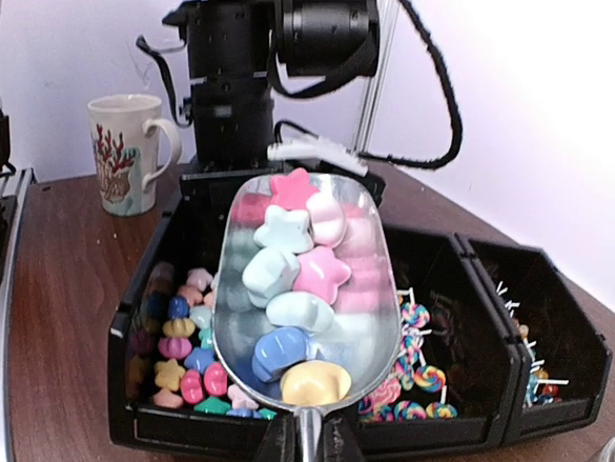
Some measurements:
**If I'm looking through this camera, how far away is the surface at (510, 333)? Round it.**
8 inches

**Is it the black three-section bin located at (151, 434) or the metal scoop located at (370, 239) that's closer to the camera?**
the metal scoop

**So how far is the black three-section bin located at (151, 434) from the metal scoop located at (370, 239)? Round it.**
6 inches

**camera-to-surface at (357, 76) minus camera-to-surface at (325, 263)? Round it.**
3 inches

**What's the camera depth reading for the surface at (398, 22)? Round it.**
28 inches

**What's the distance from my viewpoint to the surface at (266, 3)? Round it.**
7 inches

